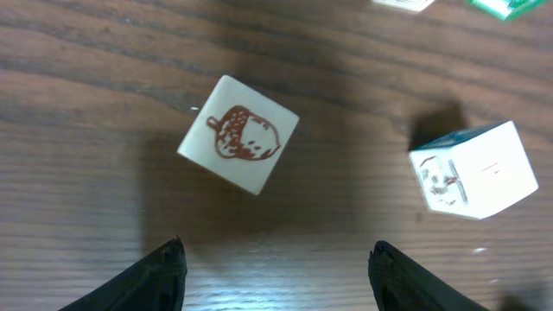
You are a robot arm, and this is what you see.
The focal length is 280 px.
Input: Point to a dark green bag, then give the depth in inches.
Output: I can't tell, because I don't see any dark green bag.
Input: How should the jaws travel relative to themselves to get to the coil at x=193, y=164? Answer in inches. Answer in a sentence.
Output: I'd need a view that shows the coil, and this one doesn't.
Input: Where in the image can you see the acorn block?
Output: x=239, y=134
